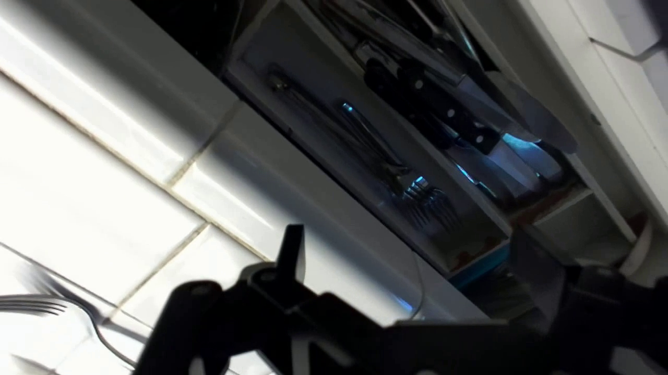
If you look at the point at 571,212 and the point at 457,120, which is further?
the point at 571,212

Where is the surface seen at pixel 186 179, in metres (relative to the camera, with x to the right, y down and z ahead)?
(-0.074, -0.005, 0.187)

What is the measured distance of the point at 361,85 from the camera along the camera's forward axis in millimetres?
324

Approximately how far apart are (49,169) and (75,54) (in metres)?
0.066

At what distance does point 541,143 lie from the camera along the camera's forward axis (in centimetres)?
32.7

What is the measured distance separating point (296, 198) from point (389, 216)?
19.1cm

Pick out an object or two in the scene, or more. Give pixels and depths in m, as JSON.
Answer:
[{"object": "divided tray", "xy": [307, 54], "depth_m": 0.311}]

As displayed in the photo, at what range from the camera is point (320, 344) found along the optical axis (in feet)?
0.285

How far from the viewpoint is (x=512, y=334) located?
0.092 meters

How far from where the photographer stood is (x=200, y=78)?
199 mm

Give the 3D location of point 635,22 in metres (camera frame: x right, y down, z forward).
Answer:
(0.148, -0.083, 0.191)

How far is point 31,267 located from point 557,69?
380 mm

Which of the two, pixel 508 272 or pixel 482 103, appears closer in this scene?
pixel 482 103

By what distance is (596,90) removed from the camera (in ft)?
0.844

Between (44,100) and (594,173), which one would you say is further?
(594,173)

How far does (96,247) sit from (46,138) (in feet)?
0.223

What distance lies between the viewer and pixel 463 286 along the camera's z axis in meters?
0.419

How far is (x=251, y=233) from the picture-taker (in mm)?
203
